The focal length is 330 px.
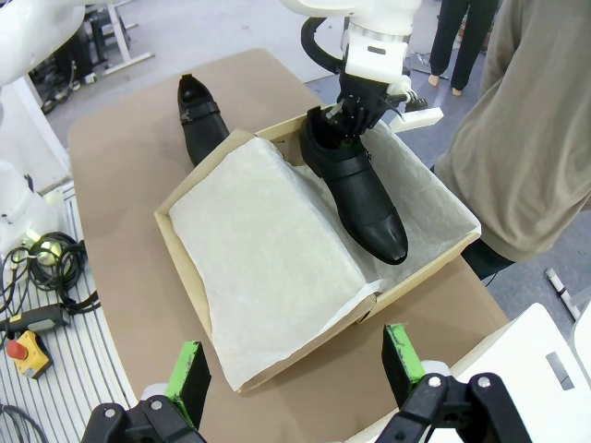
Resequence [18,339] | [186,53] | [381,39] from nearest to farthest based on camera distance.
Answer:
1. [381,39]
2. [18,339]
3. [186,53]

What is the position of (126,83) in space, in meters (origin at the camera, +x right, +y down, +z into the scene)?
(-1.416, -1.212, 2.349)

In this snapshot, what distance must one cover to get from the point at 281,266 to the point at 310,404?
209mm

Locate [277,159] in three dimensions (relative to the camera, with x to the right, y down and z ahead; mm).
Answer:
(-29, -108, 507)

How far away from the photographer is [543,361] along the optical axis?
0.376 m

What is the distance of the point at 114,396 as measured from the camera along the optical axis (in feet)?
1.775

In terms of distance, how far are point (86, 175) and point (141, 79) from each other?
2.201 m

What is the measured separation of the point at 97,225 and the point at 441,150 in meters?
2.008

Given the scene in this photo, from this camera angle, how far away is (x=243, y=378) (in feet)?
1.365

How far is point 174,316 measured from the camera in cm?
50.2

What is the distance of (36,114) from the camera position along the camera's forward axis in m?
1.396

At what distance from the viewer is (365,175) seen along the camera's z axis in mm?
476

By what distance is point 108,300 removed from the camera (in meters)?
0.508

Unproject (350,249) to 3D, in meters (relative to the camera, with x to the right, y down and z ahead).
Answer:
(0.092, 0.035, 0.563)

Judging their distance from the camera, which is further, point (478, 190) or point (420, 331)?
point (478, 190)

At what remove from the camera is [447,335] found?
49.1 centimetres

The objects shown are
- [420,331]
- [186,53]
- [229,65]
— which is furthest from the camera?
[186,53]

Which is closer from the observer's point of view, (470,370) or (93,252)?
(470,370)

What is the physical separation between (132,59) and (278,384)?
307.5 centimetres

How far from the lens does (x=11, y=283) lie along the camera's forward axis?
1.920 feet

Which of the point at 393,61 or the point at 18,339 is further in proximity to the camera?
the point at 18,339

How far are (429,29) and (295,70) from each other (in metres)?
1.854

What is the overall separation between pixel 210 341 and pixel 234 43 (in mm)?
2846
